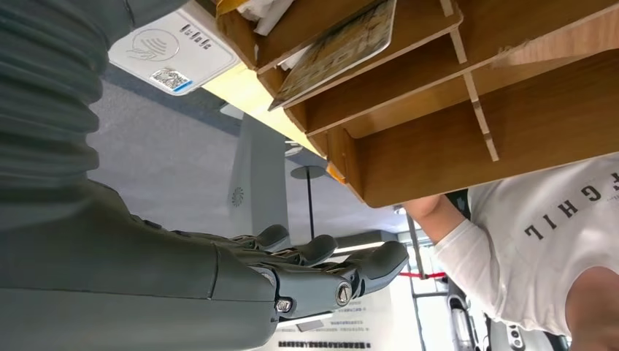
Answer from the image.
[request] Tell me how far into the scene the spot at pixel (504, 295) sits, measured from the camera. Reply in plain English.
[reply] Close to 0.664 m.
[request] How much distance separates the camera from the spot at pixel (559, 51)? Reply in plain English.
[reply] The spot at pixel (559, 51) sits about 0.178 m away.
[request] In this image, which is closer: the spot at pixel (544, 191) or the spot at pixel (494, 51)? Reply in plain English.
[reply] The spot at pixel (494, 51) is closest.
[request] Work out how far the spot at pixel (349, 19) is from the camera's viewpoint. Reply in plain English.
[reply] Looks like 0.152 m.
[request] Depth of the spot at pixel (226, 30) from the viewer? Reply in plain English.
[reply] Approximately 0.165 m.
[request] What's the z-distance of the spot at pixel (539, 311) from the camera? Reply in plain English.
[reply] The spot at pixel (539, 311) sits about 0.624 m away.
